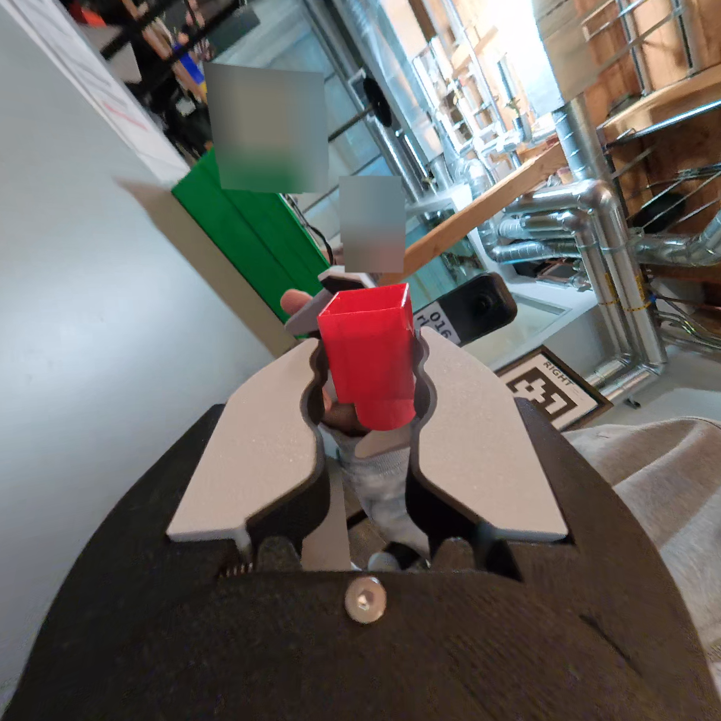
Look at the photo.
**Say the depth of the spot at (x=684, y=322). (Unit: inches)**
About 107.1 in from the camera.

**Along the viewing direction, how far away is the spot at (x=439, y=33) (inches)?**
The depth is 158.9 in.

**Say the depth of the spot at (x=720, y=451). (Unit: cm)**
Estimated at 30.0 cm.

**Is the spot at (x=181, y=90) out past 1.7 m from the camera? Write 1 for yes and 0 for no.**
1

